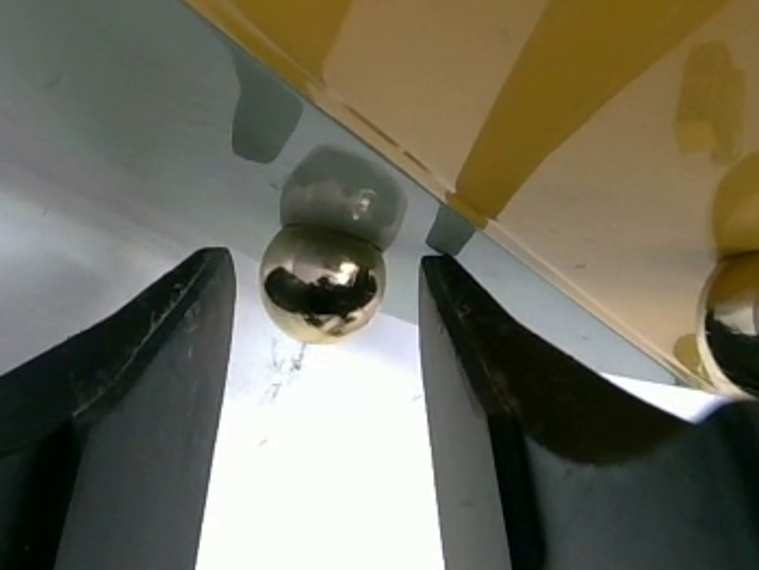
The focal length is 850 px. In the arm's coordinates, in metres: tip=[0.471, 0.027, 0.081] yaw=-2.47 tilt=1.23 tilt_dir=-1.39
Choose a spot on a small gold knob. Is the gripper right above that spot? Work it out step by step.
Small gold knob: pixel (322, 280)
Going straight down, the gripper lands at: (326, 270)
Offset right in the image ≈ -0.006 m
Offset up in the image ≈ -0.001 m
Image right, in the arm's axes = (cos(yaw), sin(yaw)) = (cos(-2.47), sin(-2.47)) = (-0.783, -0.622)
Image up, in the arm's axes = (-sin(yaw), cos(yaw)) = (0.622, -0.783)
Move = offset right × image right + offset up × image up = -0.006 × (-0.783, -0.622) + (-0.001) × (0.622, -0.783) = (0.004, 0.005) m
Target = tip + move = (0.471, 0.027) + (0.004, 0.005) = (0.475, 0.032) m
Length of the move = √(0.004² + 0.005²) = 0.006 m
Lined up (within 0.02 m)? 0.006 < 0.02, so yes
